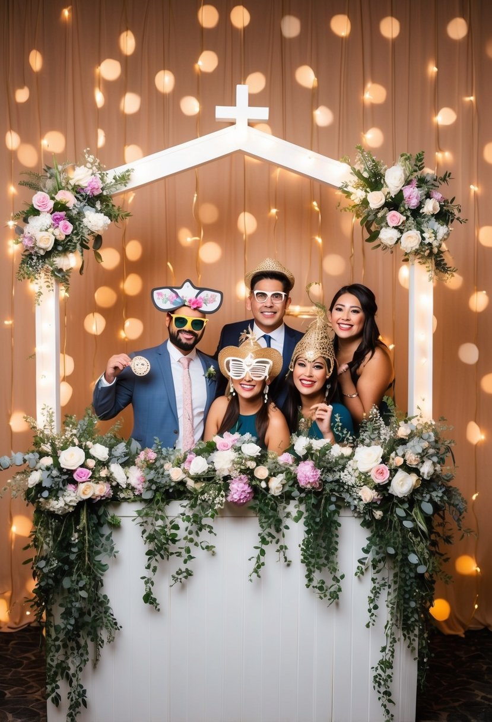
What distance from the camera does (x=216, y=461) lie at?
110 inches

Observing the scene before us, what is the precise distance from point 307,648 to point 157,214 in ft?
8.08

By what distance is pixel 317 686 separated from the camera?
114 inches

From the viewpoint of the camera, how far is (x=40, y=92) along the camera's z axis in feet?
13.3

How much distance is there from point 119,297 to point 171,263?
0.36m

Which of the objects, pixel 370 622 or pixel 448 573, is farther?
pixel 448 573

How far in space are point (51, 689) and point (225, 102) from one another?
10.4 ft

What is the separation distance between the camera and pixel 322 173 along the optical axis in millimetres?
3115

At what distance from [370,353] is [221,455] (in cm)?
104

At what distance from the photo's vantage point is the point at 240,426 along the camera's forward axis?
3.21 m

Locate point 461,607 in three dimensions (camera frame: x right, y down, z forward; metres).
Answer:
(1.22, 1.40, 4.00)

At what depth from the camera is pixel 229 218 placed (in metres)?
4.10

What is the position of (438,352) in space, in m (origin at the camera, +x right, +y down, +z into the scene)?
(1.11, -0.05, 4.08)

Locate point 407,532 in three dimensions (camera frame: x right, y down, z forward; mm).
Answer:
(639, 678, 2791)

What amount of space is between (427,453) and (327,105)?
2257 mm

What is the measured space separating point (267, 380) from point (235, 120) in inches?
45.6

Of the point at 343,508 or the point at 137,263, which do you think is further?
the point at 137,263

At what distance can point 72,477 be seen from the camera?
279 cm

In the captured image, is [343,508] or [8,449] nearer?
[343,508]

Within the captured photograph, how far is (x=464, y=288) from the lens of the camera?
4.07 m

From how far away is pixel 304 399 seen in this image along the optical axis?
3316mm
